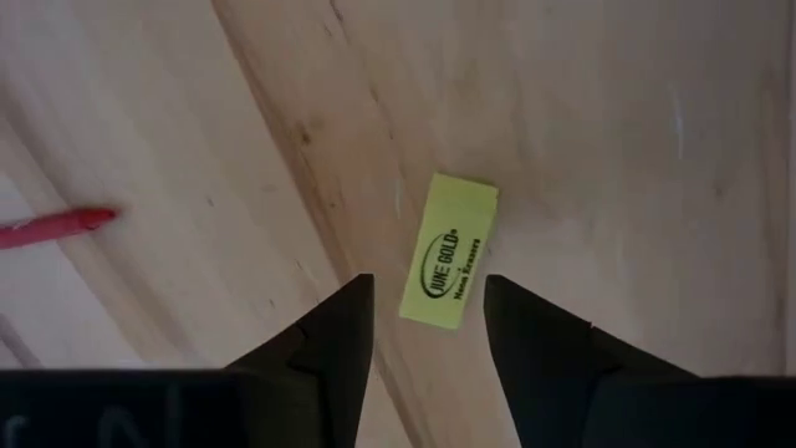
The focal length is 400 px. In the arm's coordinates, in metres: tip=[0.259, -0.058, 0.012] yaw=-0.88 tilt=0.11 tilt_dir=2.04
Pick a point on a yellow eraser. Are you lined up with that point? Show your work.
Yellow eraser: pixel (449, 253)
Spot straight below the gripper: (439, 265)
Error right in the image ≈ 0.002 m
Error up in the image ≈ 0.004 m
Image right, in the arm's axes = (cos(yaw), sin(yaw)) = (cos(-0.88), sin(-0.88)) = (0.637, -0.771)
Image up, in the arm's axes = (-sin(yaw), cos(yaw)) = (0.771, 0.637)
Move = error right × image right + error up × image up = 0.002 × (0.637, -0.771) + 0.004 × (0.771, 0.637) = (0.004, 0.001) m
Target = tip + move = (0.259, -0.058) + (0.004, 0.001) = (0.263, -0.057) m
Distance to move = √(0.004² + 0.001²) = 0.004 m
Lined up (within 0.02 m)? 0.004 < 0.02, so yes
